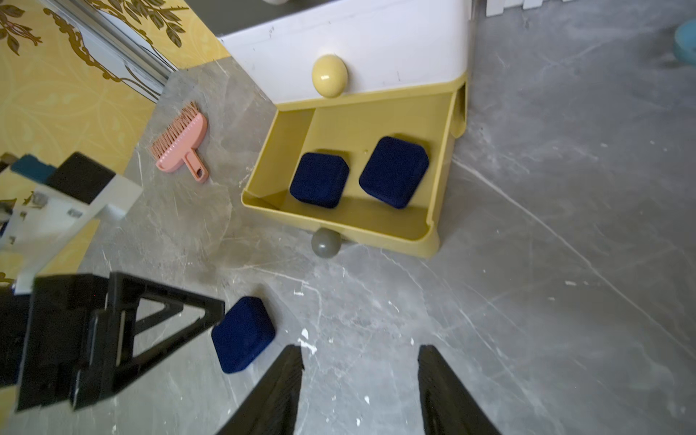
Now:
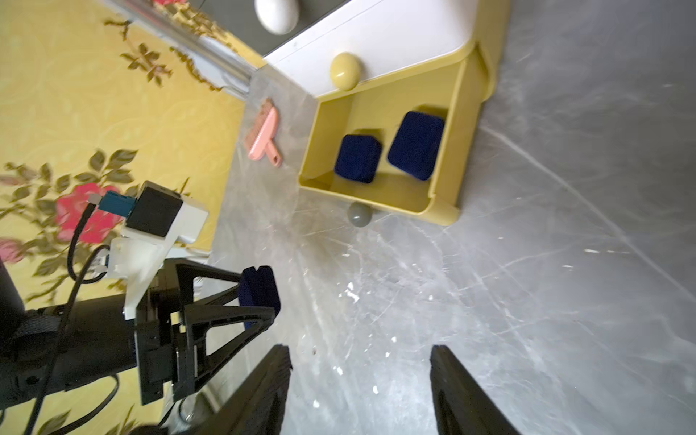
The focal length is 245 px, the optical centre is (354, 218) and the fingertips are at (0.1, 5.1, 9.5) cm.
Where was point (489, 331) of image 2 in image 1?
[483, 375]
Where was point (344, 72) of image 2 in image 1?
[329, 76]
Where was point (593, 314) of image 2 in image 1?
[581, 347]
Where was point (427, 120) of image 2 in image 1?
[406, 147]
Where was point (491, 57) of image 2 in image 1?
[469, 97]
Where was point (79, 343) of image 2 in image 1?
out of view
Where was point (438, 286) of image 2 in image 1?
[420, 327]
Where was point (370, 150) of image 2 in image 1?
[337, 172]
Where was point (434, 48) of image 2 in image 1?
[431, 73]
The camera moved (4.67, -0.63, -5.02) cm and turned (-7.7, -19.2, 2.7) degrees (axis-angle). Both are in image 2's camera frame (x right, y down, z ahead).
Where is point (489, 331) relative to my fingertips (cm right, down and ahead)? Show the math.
In image 1: (483, 375)
Lens distortion: small
Corrected for the turn = (483, 375) rotated by (7.7, 19.2, -2.7) degrees = (606, 359)
Parallax in x = 606 - 489 = 117 px
Pixels from centre = 606 - 354 = 252 px
Depth = (focal length * move right - pixels from centre * move ahead) / parallax = (245 * 4.67 - 252 * (-5.02)) / 117 = (1144.15 - (-1265.04)) / 117 = 2409.19 / 117 = 20.6 cm
Right of the camera ≈ 11.3 cm
Down from the camera ≈ 8.9 cm
From the fingertips = (right, down, depth) - fingertips = (11.3, 8.9, 20.6) - (0.1, 5.1, 9.5) = (11.2, 3.8, 11.1) cm
Would closing now pinch that exact spot? no
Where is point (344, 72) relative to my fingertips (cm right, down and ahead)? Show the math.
In image 1: (329, 76)
Lens distortion: small
Corrected for the turn = (329, 76) rotated by (7.7, 19.2, -2.7) degrees = (406, 24)
Parallax in x = 406 - 344 = 62 px
Pixels from centre = 406 - 354 = 52 px
Depth = (focal length * move right - pixels from centre * move ahead) / parallax = (245 * 4.67 - 52 * (-5.02)) / 62 = (1144.15 - (-261.04)) / 62 = 1405.19 / 62 = 22.7 cm
Right of the camera ≈ -1.0 cm
Down from the camera ≈ -12.7 cm
From the fingertips = (right, down, depth) - fingertips = (-1.0, -12.7, 22.7) - (0.1, 5.1, 9.5) = (-1.1, -17.8, 13.2) cm
Would closing now pinch that exact spot? no
